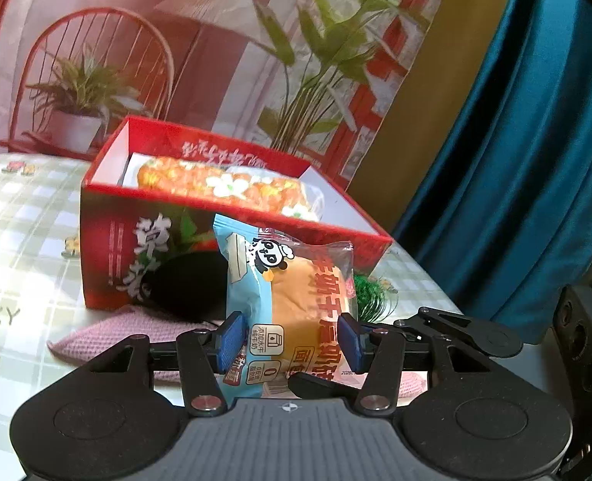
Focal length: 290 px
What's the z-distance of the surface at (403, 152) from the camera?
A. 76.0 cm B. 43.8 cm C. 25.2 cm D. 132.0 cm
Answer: A. 76.0 cm
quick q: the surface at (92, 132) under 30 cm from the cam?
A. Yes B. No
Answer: B. No
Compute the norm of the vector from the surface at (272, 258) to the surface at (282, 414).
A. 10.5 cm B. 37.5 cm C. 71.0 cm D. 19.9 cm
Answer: A. 10.5 cm
